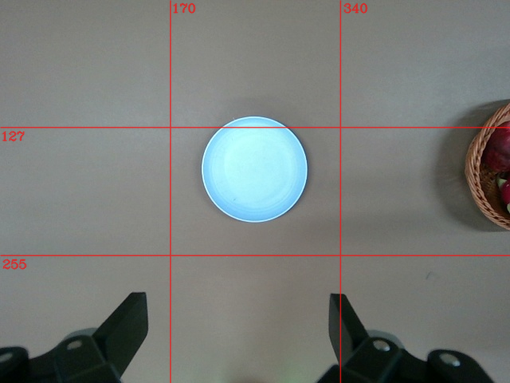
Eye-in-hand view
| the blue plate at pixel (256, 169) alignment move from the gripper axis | Right 1 cm, up 7 cm |
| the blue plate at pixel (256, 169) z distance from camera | 60 cm |
